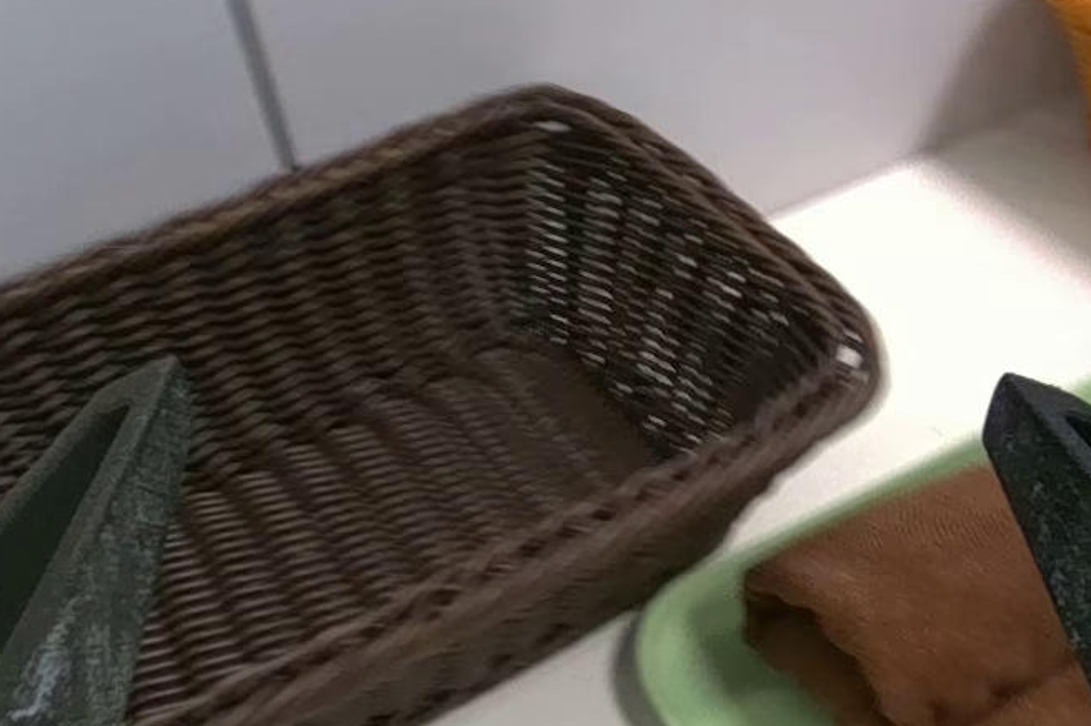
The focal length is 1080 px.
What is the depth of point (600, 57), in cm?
40.9
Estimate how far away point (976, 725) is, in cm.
28.9
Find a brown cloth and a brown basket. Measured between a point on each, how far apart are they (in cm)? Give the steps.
Brown cloth: pixel (898, 605), depth: about 28.1 cm
Brown basket: pixel (520, 355), depth: about 43.9 cm
Gap across the image: about 12.4 cm
Depth gap = 43.9 - 28.1 = 15.8 cm
Distance = sqrt(gap across the image^2 + depth gap^2) = sqrt(12.4^2 + 15.8^2) = 20.1 cm
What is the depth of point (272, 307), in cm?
39.3
